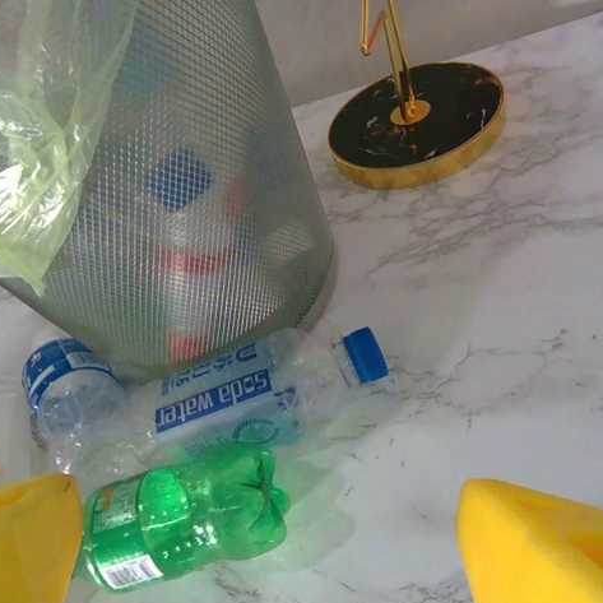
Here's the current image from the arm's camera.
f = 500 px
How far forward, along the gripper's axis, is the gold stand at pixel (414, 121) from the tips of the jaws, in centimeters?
39.7 centimeters.
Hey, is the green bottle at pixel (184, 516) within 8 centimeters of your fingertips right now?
No.
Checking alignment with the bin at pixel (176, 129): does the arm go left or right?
Left.
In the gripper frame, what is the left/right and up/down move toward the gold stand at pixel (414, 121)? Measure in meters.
0.125 meters right and 0.040 meters up.
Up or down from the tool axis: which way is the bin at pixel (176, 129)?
Up.
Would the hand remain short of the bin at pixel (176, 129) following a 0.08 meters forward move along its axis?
Yes.
